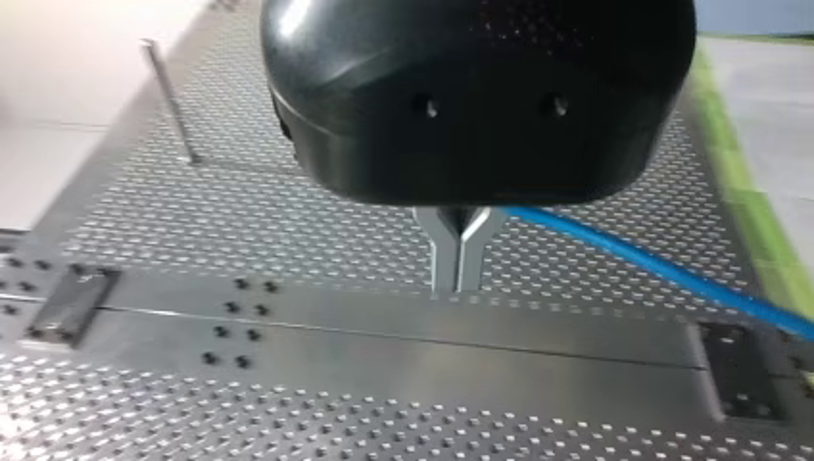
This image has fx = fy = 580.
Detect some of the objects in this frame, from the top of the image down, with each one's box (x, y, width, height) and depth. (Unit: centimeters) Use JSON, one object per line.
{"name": "metal post", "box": [142, 38, 60, 127], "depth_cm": 62.9}
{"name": "black metal bracket", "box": [19, 265, 100, 85], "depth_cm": 56.0}
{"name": "black metal bracket", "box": [699, 323, 86, 100], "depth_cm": 51.0}

